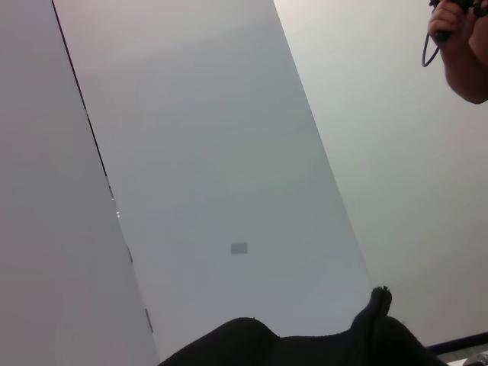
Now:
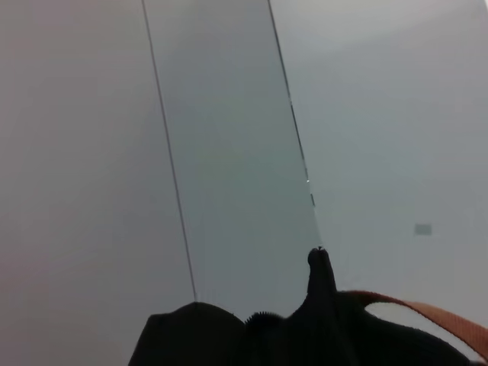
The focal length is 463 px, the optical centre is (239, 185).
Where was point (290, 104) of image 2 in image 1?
[86, 120]
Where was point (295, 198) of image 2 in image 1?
[100, 230]
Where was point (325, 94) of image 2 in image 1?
[125, 109]
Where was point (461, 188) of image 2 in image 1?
[271, 202]
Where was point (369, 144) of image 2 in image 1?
[178, 163]
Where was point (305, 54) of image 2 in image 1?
[98, 64]
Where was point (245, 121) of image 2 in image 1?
[27, 143]
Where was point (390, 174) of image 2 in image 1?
[202, 194]
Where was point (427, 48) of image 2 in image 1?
[226, 62]
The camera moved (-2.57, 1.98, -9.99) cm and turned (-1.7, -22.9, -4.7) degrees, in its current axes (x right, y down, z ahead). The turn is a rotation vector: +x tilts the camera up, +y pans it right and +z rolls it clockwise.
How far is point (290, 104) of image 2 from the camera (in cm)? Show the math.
Match in image 1: (86, 120)
Lens distortion: small
With the camera's turn undone = (86, 120) rotated by (1.7, 22.9, 4.7) degrees = (282, 105)
Parallax in x = 282 - 290 = -8 px, too small to triangulate
Depth by eye ≈ 105.2 cm
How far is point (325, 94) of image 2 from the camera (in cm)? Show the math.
Match in image 1: (125, 109)
Lens distortion: small
With the camera's turn undone = (125, 109) rotated by (1.7, 22.9, 4.7) degrees = (320, 94)
Parallax in x = 320 - 325 = -5 px, too small to triangulate
Depth by eye ≈ 102.1 cm
